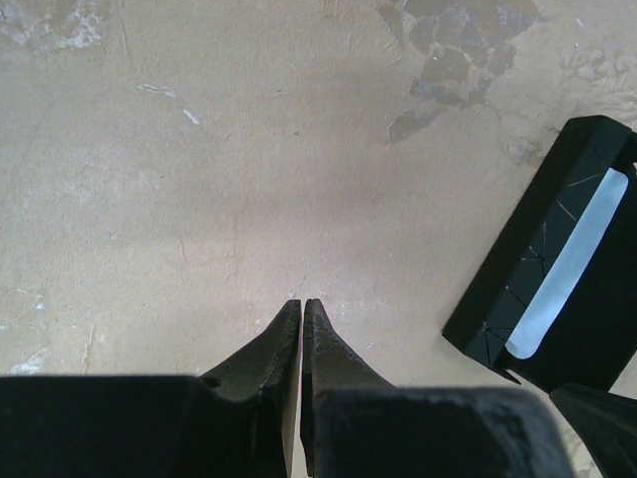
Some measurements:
Question: Need depth of the spot at pixel x=176, y=263 from the camera. Don't use digits.
Answer: eight inches

Question: i need the depth for the spot at pixel x=611, y=287
Don't use digits.
Answer: ten inches

Question: The spot at pixel x=621, y=115 — depth? Don't use digits.
Answer: ten inches

Question: Tell me how far into the scene the spot at pixel x=385, y=281 sits, measured from the camera. Don't use digits.
Answer: nine inches

Question: how far is it the spot at pixel x=385, y=281 to the spot at pixel x=611, y=287
Don't use digits.
Answer: six inches

Question: So how far away from us is the spot at pixel x=371, y=257 in this picture? Don't use digits.
Answer: nine inches

